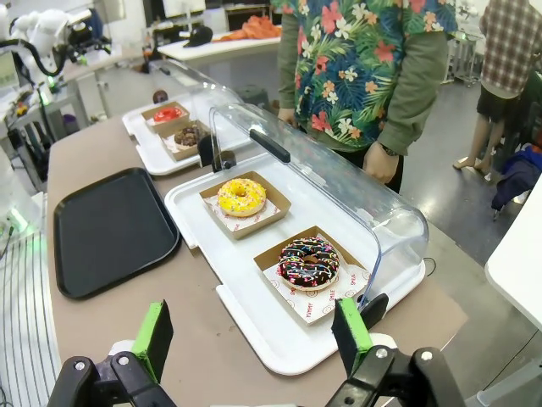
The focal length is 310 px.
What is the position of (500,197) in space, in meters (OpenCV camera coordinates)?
(1.334, -0.067, 1.434)

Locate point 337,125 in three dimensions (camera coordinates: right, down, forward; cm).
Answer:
(17.0, -21.7, 75.8)

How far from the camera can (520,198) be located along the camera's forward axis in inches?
66.18

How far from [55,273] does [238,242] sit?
37.5cm

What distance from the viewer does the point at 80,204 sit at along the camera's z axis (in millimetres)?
655

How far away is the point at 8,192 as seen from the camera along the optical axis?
0.71 meters

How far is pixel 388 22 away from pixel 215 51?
4.048ft

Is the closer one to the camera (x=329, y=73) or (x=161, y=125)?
(x=329, y=73)

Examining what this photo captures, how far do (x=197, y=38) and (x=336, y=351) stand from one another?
1899 millimetres

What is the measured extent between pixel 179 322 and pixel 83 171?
1.951 feet

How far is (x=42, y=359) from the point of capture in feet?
1.57

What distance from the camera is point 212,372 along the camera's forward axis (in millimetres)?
373

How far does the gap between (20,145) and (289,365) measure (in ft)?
8.10

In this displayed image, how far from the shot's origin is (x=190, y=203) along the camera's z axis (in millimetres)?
629

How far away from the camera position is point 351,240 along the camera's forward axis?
0.54 m

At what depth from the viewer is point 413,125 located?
2.045 ft

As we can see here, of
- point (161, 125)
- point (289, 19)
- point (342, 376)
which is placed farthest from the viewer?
point (161, 125)

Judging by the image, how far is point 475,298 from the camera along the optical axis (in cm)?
121.0

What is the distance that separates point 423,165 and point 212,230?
1.95 m

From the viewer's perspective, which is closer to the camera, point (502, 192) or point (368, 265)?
point (368, 265)

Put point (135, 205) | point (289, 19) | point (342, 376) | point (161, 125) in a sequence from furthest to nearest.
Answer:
point (161, 125)
point (289, 19)
point (135, 205)
point (342, 376)

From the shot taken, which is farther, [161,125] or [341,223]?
[161,125]

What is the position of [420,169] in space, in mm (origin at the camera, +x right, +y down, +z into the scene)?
(1070, -290, 2017)
